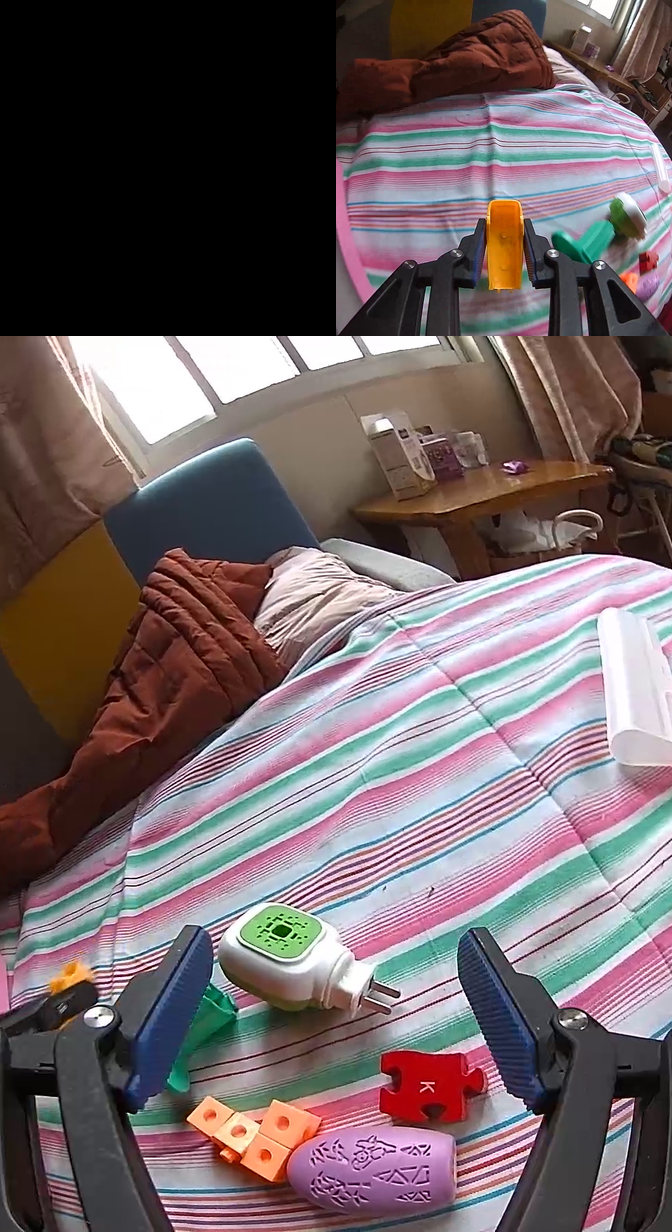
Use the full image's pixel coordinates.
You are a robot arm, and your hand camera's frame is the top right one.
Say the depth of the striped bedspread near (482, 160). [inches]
7.3 inches
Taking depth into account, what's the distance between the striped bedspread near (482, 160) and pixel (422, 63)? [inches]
8.9 inches
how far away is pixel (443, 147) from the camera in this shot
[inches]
7.3 inches
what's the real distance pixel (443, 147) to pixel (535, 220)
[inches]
5.4 inches
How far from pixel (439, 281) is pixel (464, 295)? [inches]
3.2 inches
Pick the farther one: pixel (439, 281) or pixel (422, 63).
pixel (422, 63)
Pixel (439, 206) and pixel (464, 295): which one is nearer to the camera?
pixel (464, 295)
